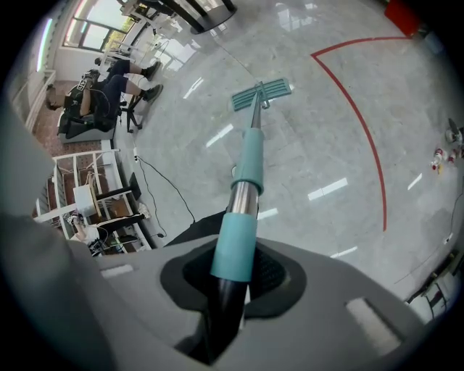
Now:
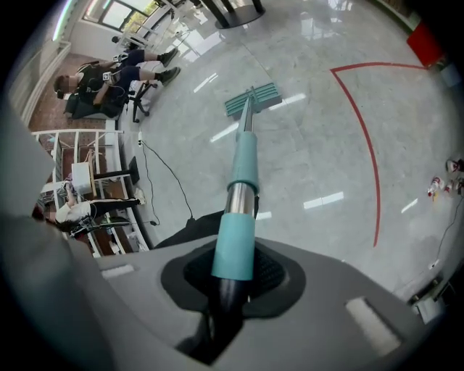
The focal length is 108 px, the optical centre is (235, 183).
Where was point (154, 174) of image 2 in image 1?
[154, 186]
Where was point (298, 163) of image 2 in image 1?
[292, 156]
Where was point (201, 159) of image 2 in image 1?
[196, 166]
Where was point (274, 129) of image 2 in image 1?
[262, 125]
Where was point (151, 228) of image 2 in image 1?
[159, 240]
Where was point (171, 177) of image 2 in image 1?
[170, 188]
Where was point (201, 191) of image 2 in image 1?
[201, 198]
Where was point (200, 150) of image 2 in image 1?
[193, 157]
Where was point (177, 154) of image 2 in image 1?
[173, 165]
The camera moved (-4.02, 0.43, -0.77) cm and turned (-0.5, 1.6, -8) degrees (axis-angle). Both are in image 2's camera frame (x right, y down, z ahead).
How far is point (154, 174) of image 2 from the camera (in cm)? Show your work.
In image 1: (154, 186)
Lens distortion: too large to triangulate
Estimated depth ≈ 105.8 cm
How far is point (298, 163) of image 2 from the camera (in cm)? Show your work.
In image 1: (292, 156)
Lens distortion: too large to triangulate
Estimated depth ≈ 51.1 cm
